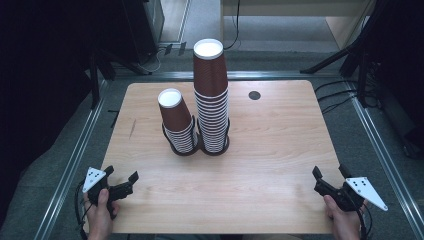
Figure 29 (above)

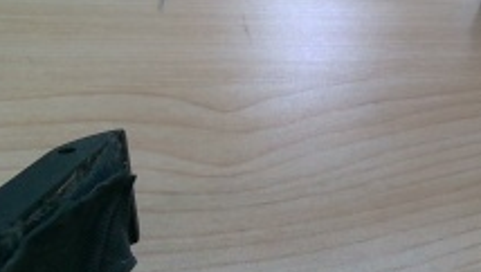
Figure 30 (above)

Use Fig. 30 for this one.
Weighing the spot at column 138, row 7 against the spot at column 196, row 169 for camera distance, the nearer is the spot at column 196, row 169.
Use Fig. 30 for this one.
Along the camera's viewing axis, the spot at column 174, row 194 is 15.4 centimeters out.
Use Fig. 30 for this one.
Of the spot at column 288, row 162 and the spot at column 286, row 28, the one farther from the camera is the spot at column 286, row 28.
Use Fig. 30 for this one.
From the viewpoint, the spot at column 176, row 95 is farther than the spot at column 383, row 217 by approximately 3.7 centimeters.
